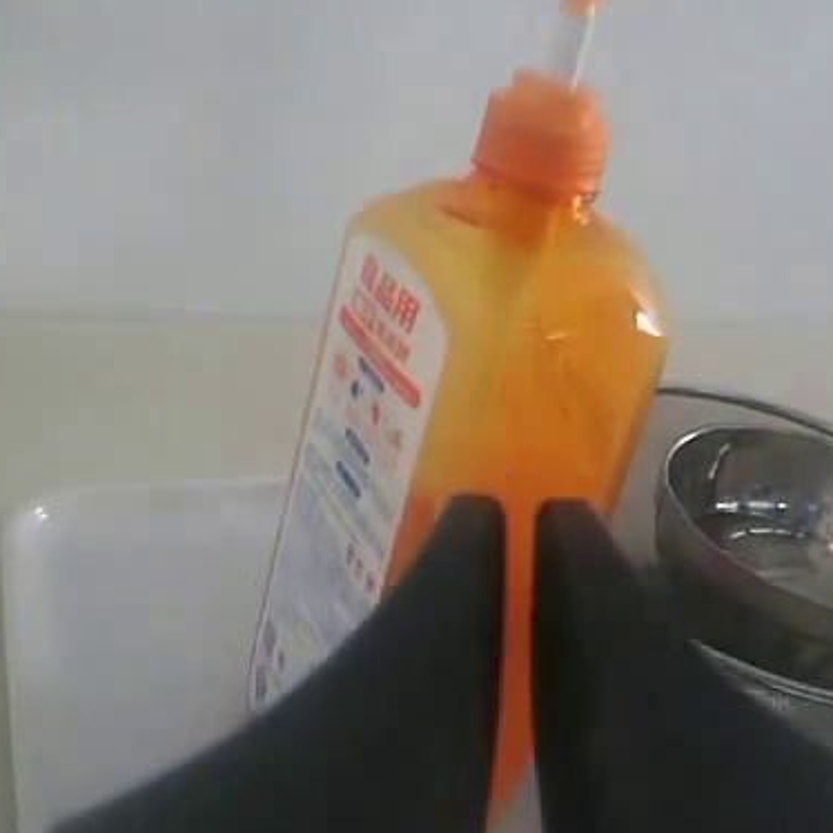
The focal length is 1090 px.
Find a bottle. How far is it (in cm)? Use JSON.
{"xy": [500, 330], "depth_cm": 27.6}
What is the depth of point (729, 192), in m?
0.77
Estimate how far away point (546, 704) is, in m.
0.10
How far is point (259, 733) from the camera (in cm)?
6.8
